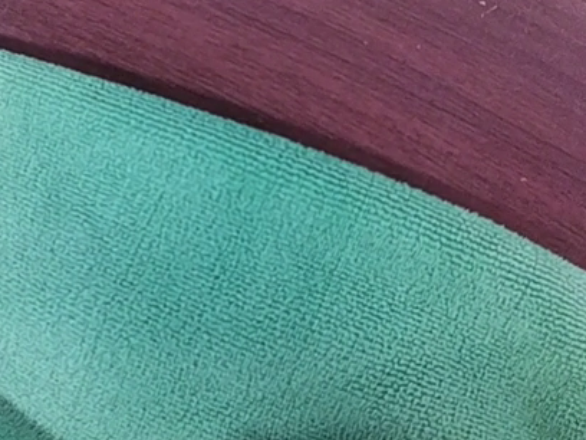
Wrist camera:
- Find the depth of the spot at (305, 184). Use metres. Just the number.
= 0.108
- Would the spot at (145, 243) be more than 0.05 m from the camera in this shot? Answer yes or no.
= yes
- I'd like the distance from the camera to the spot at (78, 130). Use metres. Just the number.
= 0.109
